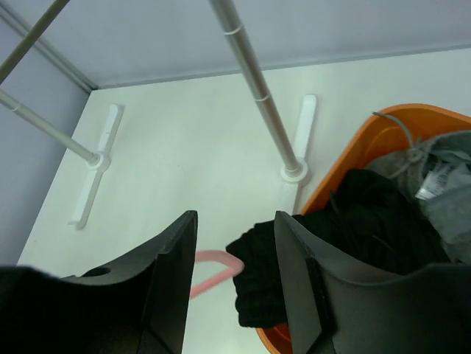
* **left or right from the fingertips to the orange tub at (380, 136):** right
* **TCP approach offset of the orange tub at (380, 136):** 25 centimetres
* **the post at (226, 12) along-axis offset from the jaw tips:** 21 centimetres
